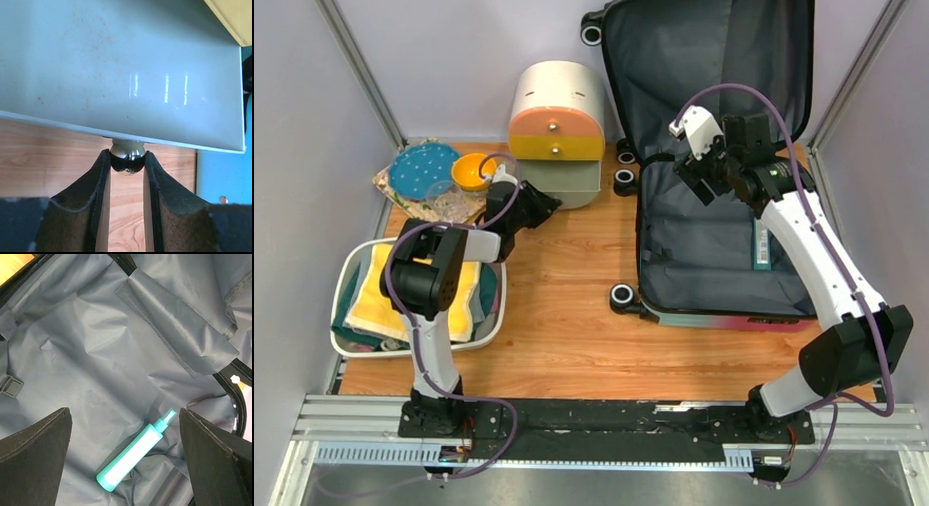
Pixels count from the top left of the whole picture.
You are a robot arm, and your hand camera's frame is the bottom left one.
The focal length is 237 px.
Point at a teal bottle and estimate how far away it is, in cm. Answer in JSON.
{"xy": [135, 452], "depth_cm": 39.9}
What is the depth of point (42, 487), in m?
0.099
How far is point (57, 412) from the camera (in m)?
0.131
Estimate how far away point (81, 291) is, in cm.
36.6
